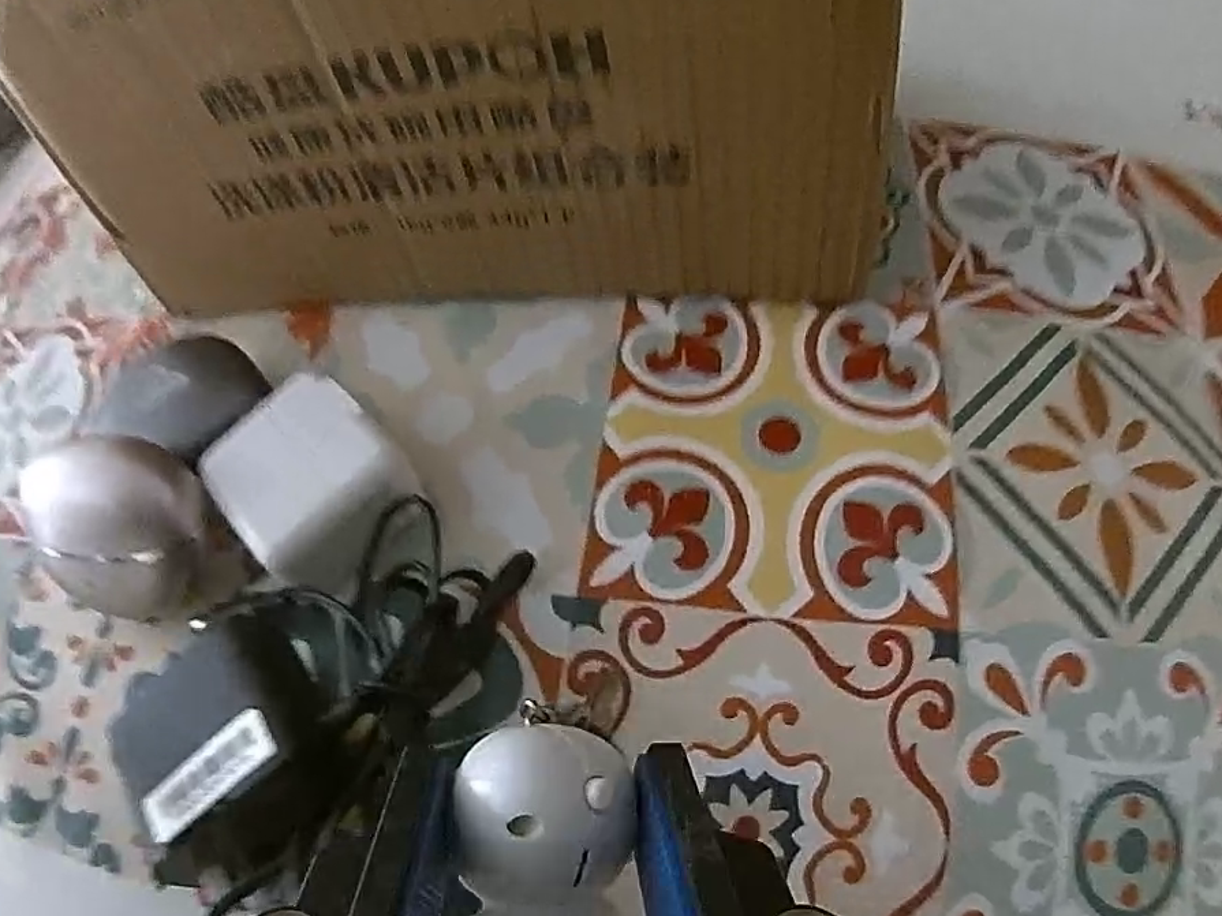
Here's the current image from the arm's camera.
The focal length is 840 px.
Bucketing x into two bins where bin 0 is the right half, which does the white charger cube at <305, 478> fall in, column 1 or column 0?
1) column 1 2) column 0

1) column 1

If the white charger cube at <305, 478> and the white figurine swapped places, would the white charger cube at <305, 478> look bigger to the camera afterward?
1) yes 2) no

1) yes

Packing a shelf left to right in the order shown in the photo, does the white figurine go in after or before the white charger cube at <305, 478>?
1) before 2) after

2) after

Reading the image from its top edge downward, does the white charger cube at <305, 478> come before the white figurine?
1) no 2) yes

2) yes

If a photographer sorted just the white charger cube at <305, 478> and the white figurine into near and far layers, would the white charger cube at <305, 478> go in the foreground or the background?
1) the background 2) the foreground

1) the background

